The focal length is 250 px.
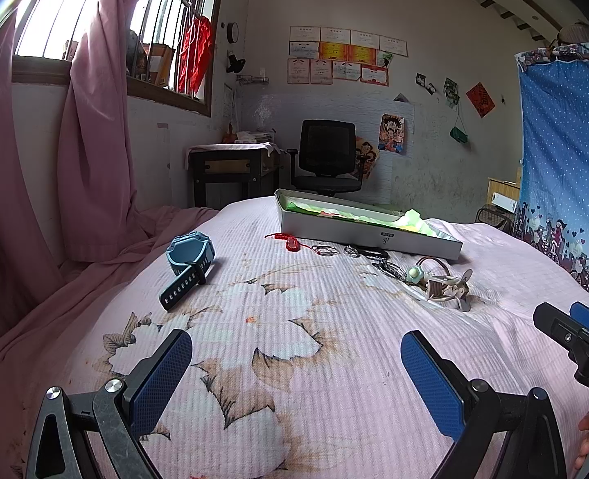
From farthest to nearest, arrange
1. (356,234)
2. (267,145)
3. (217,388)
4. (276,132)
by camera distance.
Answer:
1. (276,132)
2. (267,145)
3. (356,234)
4. (217,388)

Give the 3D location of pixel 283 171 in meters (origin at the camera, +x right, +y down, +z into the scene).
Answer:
(-0.097, -0.622, 2.252)

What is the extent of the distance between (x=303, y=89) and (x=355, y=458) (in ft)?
8.021

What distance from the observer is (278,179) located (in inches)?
88.57

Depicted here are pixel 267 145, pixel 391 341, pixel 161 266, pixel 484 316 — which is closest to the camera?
pixel 391 341

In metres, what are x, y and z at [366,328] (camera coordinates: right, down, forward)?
(0.053, 0.065, 0.172)

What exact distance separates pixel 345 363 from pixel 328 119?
2.311 m

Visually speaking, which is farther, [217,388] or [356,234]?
[356,234]

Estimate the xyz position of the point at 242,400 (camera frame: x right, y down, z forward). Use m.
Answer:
(-0.031, 0.094, 0.124)

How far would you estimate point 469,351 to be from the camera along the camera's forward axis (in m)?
0.134

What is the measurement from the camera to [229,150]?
111.1 cm

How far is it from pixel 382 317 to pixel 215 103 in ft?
5.617

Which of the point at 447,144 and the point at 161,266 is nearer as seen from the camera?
the point at 161,266

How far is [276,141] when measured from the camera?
2.171m

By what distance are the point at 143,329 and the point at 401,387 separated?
20.0 cm

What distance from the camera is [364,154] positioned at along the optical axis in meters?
2.203

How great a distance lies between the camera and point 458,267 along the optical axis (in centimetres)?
39.3

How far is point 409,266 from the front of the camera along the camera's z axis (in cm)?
34.3

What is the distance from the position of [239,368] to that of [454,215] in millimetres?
2811

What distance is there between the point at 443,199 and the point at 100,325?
108.72 inches

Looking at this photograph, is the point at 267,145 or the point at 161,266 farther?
the point at 267,145

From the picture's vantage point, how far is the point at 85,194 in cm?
43.6

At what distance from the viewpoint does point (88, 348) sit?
159mm
